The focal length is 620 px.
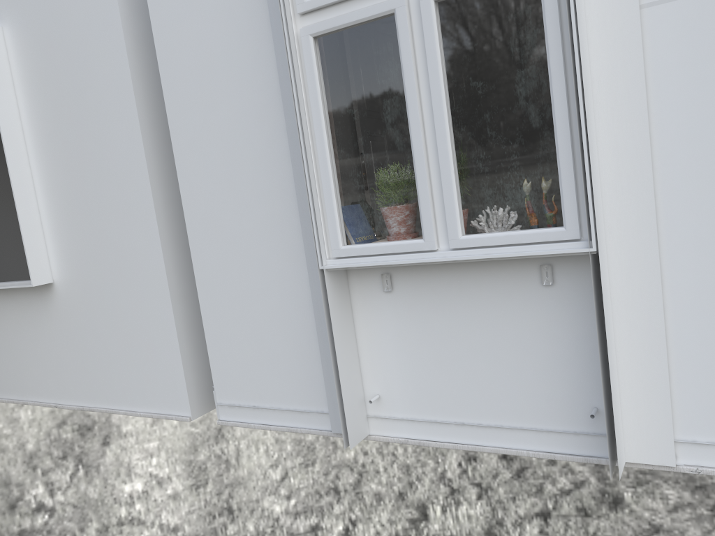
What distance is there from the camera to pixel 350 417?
105 inches

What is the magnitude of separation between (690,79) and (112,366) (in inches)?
127

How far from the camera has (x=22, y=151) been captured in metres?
3.67

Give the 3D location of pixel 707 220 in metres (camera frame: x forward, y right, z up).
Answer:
(1.98, 1.12, 0.14)

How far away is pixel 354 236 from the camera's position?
252cm

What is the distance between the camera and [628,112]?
6.62 ft

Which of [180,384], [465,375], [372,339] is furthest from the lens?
[180,384]

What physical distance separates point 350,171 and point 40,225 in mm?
2274

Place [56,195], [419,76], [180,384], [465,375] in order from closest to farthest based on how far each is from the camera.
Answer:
[419,76] < [465,375] < [180,384] < [56,195]

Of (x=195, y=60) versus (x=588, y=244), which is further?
(x=195, y=60)

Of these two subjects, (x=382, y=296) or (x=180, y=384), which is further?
(x=180, y=384)

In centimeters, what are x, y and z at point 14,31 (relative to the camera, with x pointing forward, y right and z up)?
(356, -197, 135)

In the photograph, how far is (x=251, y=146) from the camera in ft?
9.34

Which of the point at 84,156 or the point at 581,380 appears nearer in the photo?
the point at 581,380

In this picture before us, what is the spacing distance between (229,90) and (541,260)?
1602 millimetres

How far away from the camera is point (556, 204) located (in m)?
2.10

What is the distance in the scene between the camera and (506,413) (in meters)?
2.45

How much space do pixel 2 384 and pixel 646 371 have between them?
162 inches

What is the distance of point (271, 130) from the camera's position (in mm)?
2773

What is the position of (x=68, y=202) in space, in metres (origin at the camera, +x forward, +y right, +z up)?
(3.58, -1.67, 0.37)

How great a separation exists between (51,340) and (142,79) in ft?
5.89

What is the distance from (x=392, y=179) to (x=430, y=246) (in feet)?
0.99

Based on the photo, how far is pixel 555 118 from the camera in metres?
2.03
